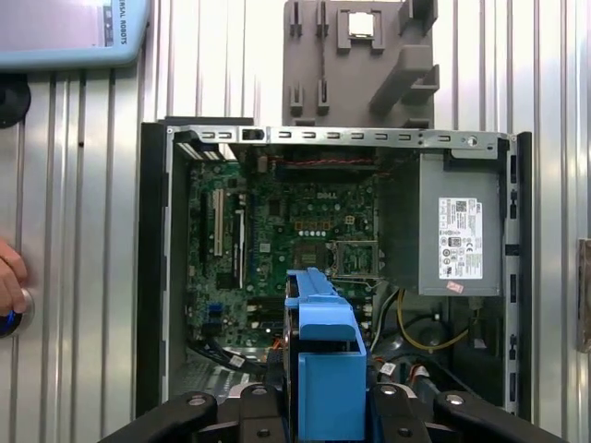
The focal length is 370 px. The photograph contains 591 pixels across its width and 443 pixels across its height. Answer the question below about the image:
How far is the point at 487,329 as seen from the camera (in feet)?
1.148

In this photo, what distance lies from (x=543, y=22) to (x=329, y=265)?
47.0 cm

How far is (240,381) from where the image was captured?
1.356 ft

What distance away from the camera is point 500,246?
348 millimetres

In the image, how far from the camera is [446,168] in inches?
13.78

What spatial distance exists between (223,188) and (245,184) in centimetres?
3.0

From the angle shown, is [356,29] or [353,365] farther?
[356,29]

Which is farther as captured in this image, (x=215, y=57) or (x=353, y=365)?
(x=215, y=57)

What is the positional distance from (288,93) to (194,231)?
22.6 cm

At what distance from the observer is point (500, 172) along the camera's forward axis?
1.142 ft

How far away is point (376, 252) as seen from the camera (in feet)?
1.521

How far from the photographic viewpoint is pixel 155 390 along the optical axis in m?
0.321

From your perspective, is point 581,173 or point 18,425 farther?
point 581,173

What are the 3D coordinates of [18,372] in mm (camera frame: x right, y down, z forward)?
(-369, 197, 486)

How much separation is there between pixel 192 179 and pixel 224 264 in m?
0.120

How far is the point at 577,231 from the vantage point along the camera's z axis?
0.517 meters

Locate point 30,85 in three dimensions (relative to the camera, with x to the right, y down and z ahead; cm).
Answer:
(-36.3, -19.4, 49.9)

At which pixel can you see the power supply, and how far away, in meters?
(457, 232), 0.349 meters
